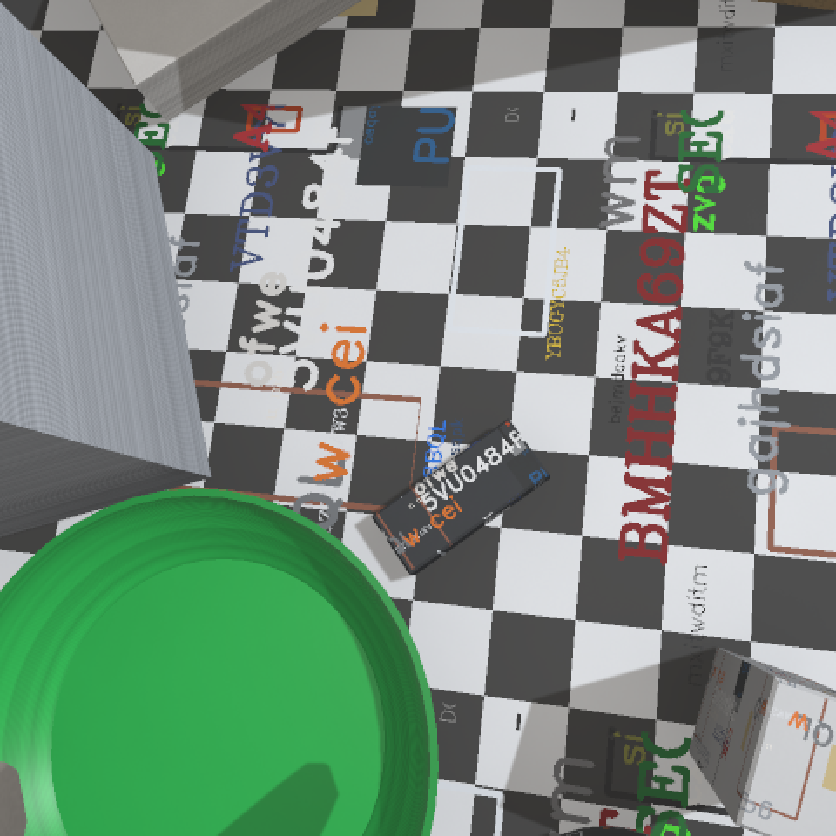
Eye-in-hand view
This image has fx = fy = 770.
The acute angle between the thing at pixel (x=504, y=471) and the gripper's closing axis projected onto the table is 35 degrees.
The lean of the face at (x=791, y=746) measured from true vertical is 90 degrees.
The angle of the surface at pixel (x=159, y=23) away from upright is 90 degrees.
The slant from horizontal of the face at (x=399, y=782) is 46 degrees.
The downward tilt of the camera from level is 74 degrees.
